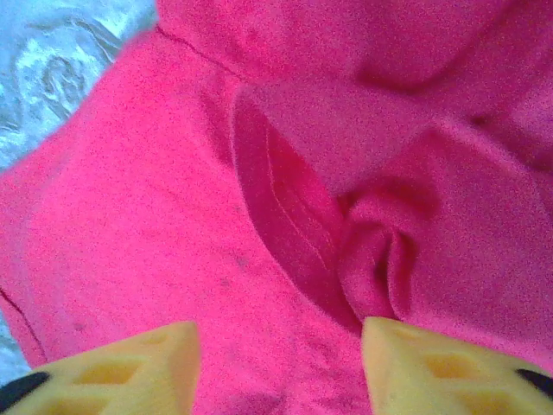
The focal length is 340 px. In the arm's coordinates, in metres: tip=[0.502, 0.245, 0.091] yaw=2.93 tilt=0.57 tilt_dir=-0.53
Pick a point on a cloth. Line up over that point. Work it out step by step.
Cloth: pixel (279, 173)
Where the gripper would land: (340, 273)
Error right in the image ≈ -0.029 m
Error up in the image ≈ 0.036 m
Image right, in the arm's axes = (cos(yaw), sin(yaw)) = (cos(2.93), sin(2.93)) = (-0.978, 0.210)
Image up, in the arm's axes = (-sin(yaw), cos(yaw)) = (-0.210, -0.978)
Move = error right · image right + error up · image up = -0.029 · (-0.978, 0.210) + 0.036 · (-0.210, -0.978) = (0.021, -0.041) m
Goal = tip + move = (0.502, 0.245) + (0.021, -0.041) = (0.523, 0.204) m
Length of the move = √(0.021² + (-0.041)²) = 0.046 m
Already lined up (within 0.02 m)? 0.046 ≥ 0.02, so no
